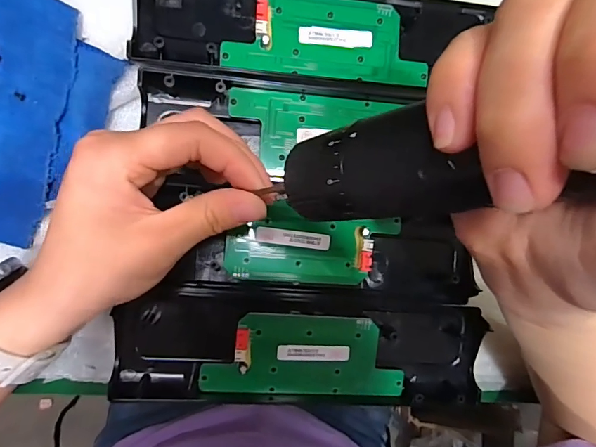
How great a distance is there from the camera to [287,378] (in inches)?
10.84

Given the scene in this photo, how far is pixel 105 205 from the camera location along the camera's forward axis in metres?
0.172

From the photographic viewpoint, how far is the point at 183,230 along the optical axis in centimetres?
19.0

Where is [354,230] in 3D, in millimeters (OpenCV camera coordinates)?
(38, 5, 278)

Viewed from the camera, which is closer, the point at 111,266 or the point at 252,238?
the point at 111,266

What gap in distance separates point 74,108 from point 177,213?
12.4 centimetres

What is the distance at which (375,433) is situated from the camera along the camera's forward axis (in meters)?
0.475

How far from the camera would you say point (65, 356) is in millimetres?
265

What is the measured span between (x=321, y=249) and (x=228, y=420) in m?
0.230

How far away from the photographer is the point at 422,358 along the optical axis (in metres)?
0.299

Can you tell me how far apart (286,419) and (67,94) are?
334mm

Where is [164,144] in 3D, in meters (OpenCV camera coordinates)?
(-0.057, -0.033, 0.177)

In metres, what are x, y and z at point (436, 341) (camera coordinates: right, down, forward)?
(0.101, 0.087, 0.300)

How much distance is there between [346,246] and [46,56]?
219 millimetres

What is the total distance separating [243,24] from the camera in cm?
27.8

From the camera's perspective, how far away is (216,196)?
0.194 metres

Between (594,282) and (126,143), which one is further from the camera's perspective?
(126,143)

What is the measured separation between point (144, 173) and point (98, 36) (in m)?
0.140

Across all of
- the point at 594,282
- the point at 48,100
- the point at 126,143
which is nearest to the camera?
the point at 594,282

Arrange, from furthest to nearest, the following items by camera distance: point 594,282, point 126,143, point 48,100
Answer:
point 48,100 → point 126,143 → point 594,282

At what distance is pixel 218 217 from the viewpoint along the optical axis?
196mm
